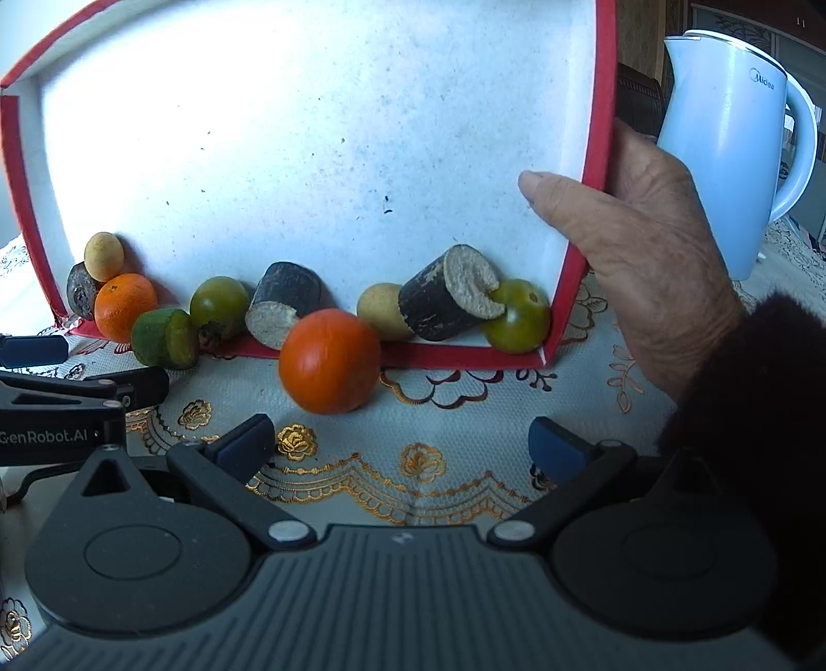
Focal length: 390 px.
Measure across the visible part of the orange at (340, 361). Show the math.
Real size ≈ 4.0 cm
Opposite edges: (279, 361), (379, 361)
Size in the image = 379 - 279 = 100 px
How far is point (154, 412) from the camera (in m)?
0.159
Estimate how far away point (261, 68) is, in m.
0.134
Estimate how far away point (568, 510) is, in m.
0.061
